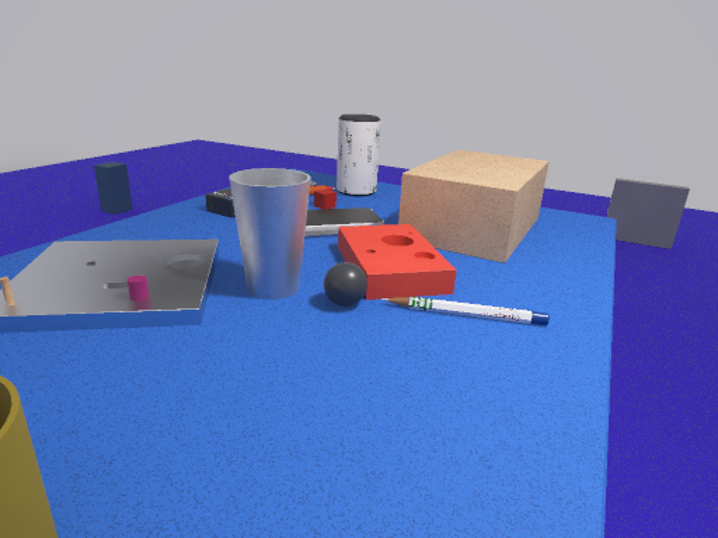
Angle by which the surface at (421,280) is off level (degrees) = 90
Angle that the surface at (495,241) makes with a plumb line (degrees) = 0
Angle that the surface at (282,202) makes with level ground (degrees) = 84
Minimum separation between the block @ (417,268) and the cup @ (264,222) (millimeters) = 55
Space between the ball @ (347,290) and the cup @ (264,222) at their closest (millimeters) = 28
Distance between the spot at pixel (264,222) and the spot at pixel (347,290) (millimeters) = 91
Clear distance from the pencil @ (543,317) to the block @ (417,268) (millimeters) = 10
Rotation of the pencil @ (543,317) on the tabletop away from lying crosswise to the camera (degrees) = 11
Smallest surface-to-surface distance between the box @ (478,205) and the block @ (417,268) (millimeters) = 6
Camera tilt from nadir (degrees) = 67
